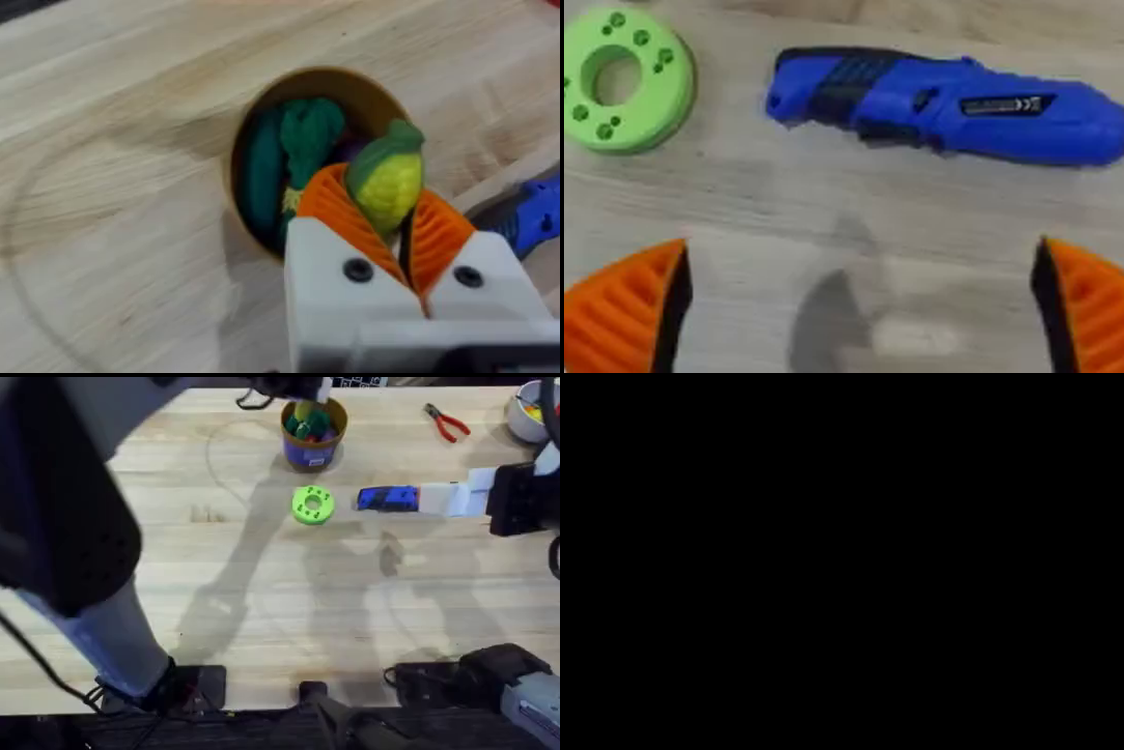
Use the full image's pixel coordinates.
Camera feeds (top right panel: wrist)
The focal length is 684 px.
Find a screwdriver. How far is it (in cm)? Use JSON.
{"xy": [954, 105], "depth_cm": 34.1}
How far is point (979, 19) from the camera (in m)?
0.420
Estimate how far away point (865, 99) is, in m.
0.344
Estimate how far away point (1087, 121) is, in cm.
34.7
